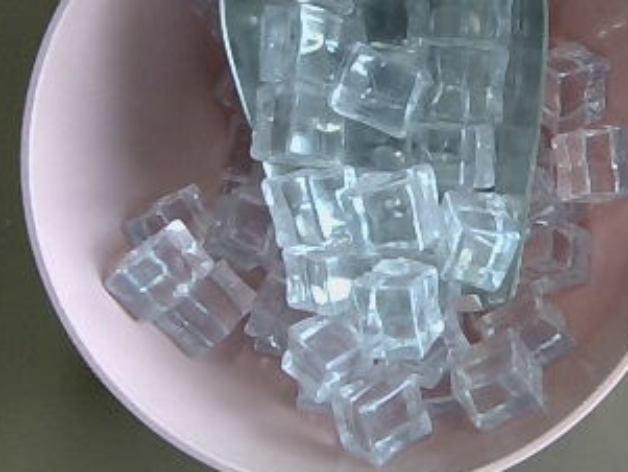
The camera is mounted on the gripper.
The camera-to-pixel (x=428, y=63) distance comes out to 29.0 cm.
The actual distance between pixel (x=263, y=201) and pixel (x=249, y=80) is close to 4.6 cm.
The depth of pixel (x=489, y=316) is 31.9 cm.
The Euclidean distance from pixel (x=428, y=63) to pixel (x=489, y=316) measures 8.8 cm.
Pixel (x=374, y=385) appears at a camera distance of 30.8 cm.
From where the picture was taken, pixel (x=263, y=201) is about 32.9 cm away.
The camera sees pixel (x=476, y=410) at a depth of 30.2 cm.
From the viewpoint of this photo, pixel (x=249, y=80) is 30.2 cm away.
